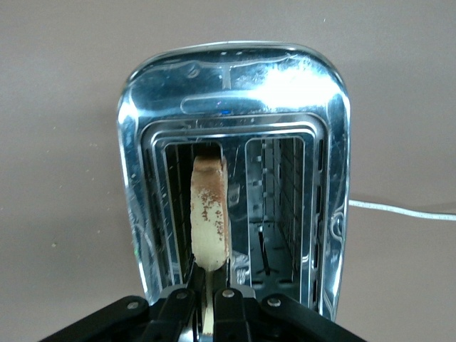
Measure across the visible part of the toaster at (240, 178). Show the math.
Actual size ≈ 14.6 cm
Edges: (123, 173), (348, 183)
Size in pixels = √((348 − 123)² + (183 − 173)²) = 225 px
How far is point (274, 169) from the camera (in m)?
0.277
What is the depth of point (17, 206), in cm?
38.4
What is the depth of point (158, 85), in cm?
16.2
